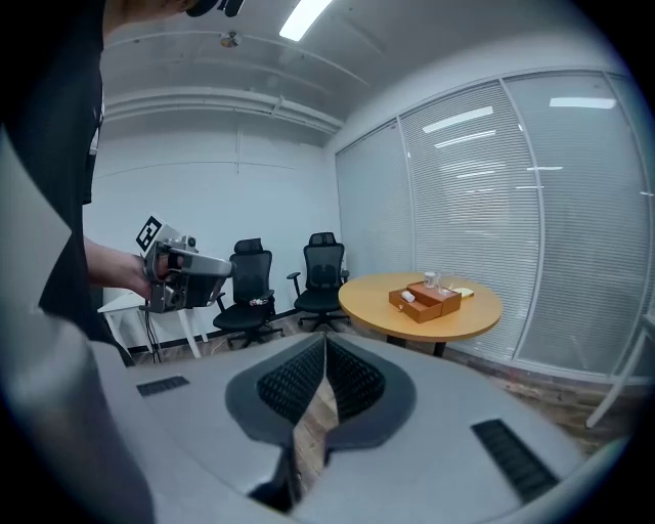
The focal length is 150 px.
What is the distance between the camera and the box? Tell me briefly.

That's 599 mm.

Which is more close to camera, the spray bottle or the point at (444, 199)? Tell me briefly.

I can't answer that: there isn't a spray bottle in the photo.

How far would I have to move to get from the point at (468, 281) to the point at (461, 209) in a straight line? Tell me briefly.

Looks like 580 mm.

